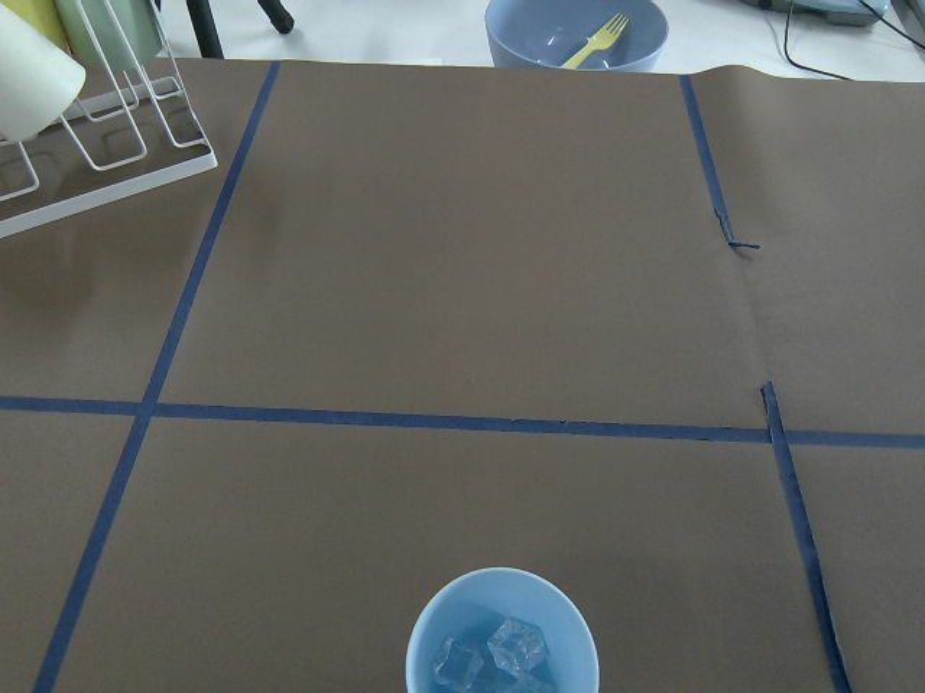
The true width of the ice cube at 518,646 is 26 millimeters.
